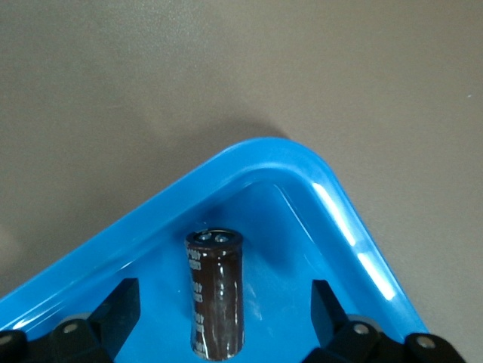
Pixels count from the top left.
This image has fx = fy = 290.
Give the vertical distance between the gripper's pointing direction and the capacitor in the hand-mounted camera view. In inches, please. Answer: That's 0.5 inches up, gripper frame.
